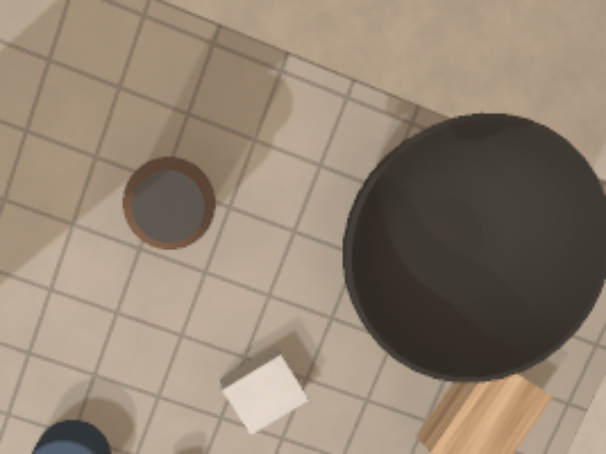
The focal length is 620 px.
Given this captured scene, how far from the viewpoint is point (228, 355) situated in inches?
14.08

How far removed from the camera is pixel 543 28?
1.03m

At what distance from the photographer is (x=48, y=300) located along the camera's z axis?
334 mm

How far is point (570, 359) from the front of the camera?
40.0 cm

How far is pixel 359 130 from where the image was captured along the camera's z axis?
36.2cm

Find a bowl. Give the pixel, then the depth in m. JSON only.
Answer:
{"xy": [477, 248], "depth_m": 0.377}

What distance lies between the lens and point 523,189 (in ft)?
1.19

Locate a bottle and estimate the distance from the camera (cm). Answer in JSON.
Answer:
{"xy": [169, 203], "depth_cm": 25.4}

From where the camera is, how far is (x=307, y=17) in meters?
0.96

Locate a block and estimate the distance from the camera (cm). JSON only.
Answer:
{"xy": [264, 389], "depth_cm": 34.3}
